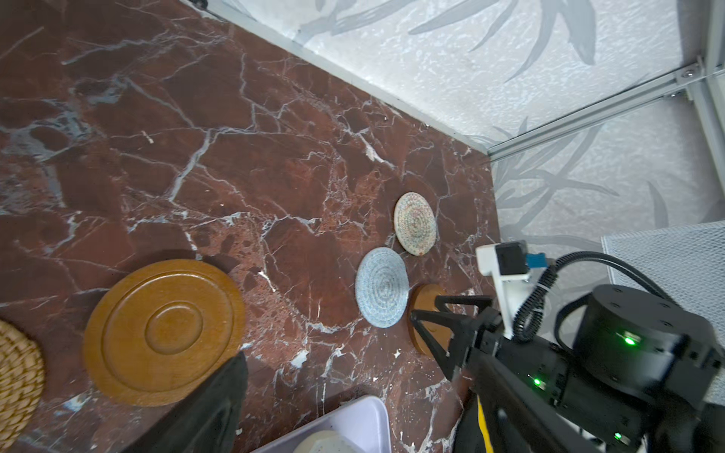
Question: Camera distance of the surface at (503, 169)? Give it in cm. Answer in JSON.
Answer: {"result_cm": 73.9}

Question: i need the depth for the surface at (172, 259)
Give it in cm. Answer in JSON.
Answer: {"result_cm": 22.2}

Question: Can you see whether the surface at (232, 436) or the surface at (350, 408) is farther from the camera? Answer in JSON.
Answer: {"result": "surface at (350, 408)"}

